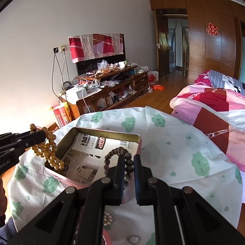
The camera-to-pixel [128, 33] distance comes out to 1.70 m.
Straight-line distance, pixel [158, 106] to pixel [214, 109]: 1.14 m.
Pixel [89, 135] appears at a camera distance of 0.32 m.
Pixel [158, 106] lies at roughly 1.64 m from the camera.
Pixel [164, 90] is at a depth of 2.17 m.
